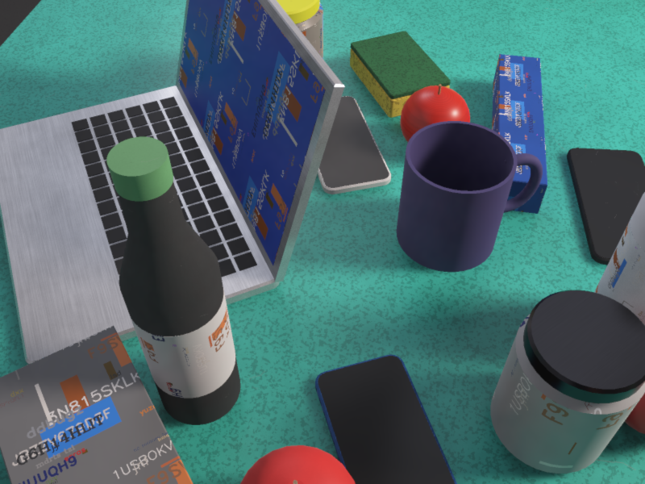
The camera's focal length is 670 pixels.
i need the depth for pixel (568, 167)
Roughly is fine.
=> About 67 cm.
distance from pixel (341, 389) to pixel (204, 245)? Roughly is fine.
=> About 17 cm.
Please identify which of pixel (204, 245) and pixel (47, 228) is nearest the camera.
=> Pixel (204, 245).
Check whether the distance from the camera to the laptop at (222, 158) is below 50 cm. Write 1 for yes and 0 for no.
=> 0
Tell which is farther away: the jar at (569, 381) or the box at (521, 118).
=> The box.
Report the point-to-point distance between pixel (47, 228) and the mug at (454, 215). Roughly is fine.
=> About 36 cm.
